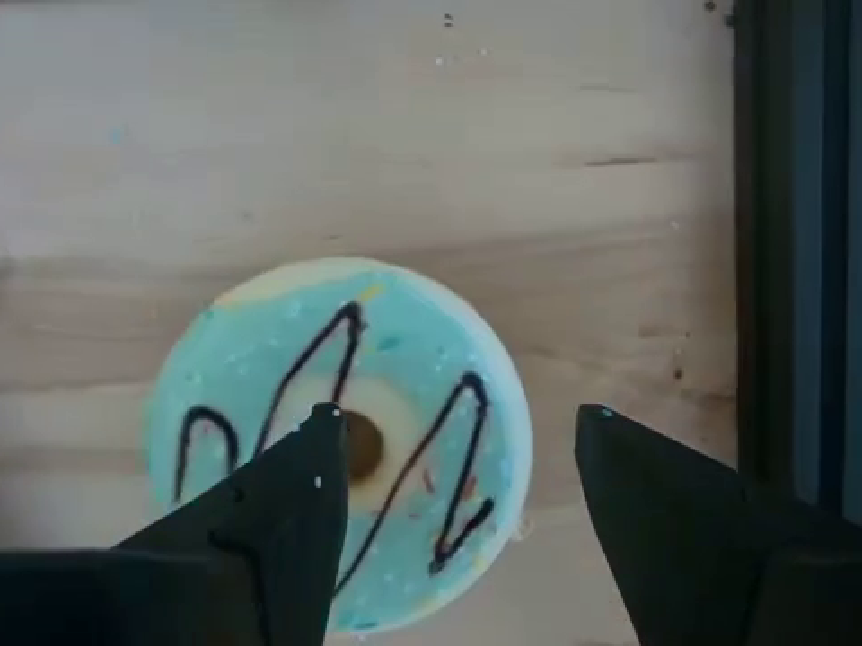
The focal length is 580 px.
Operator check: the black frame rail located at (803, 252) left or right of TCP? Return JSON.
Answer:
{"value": "right"}
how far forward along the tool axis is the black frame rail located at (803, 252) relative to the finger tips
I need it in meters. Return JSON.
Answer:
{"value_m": 0.039}
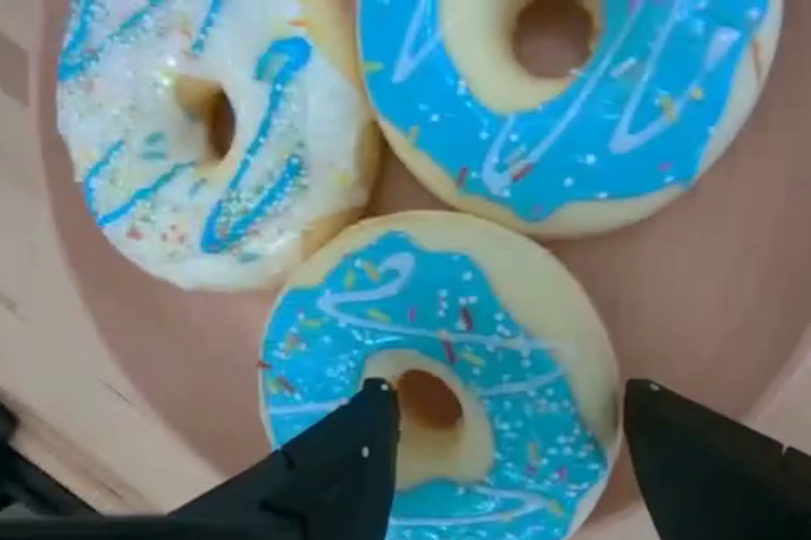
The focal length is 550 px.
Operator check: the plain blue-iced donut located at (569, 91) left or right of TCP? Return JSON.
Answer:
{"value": "right"}
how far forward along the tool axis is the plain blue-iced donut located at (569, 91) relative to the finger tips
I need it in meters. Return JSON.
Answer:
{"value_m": 0.013}
